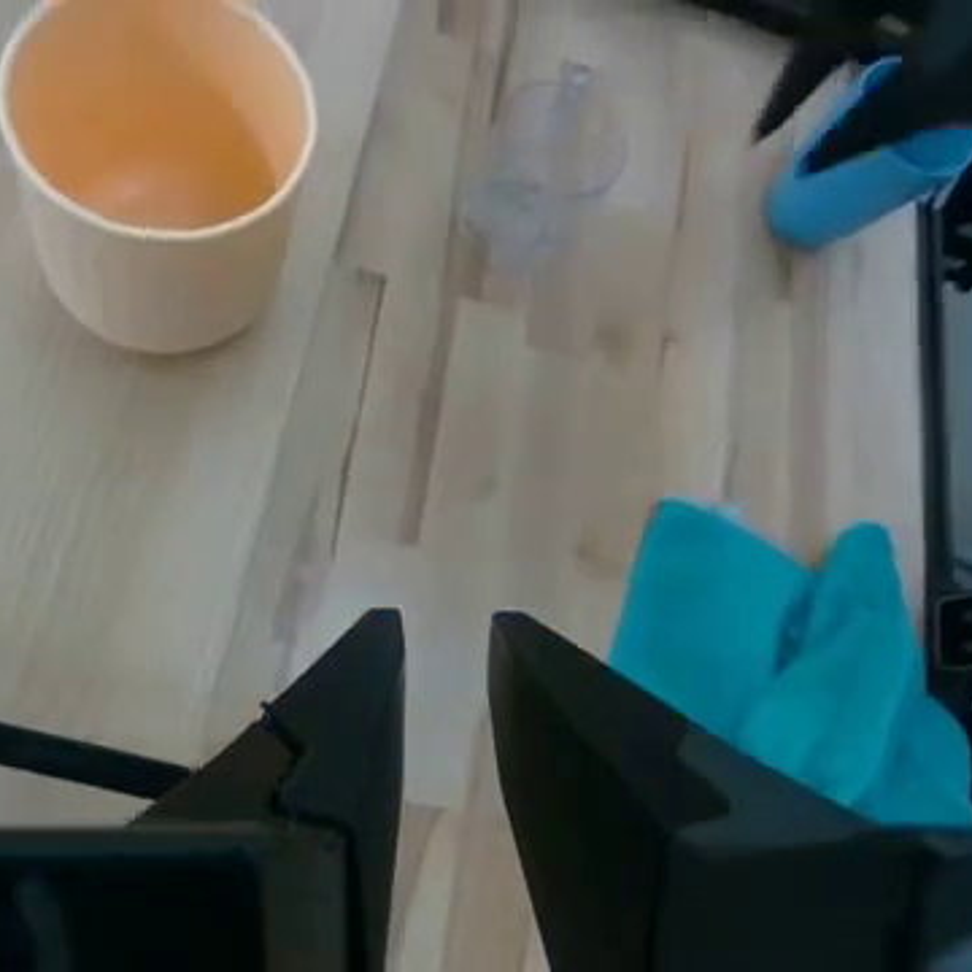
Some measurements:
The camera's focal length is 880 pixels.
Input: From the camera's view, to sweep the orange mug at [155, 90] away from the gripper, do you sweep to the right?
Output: no
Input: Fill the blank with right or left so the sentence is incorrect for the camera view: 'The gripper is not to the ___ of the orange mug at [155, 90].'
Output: right
